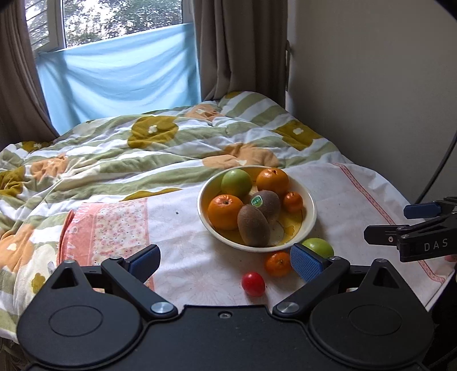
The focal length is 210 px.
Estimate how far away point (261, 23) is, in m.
1.02
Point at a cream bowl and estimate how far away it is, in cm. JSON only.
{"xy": [310, 219], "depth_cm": 32.7}
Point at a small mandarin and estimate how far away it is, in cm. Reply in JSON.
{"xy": [292, 201], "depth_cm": 35.4}
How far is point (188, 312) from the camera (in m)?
0.06
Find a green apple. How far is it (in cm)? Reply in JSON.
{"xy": [236, 182], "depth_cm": 36.9}
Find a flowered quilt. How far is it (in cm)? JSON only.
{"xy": [128, 154], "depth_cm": 86.6}
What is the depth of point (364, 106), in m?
0.81
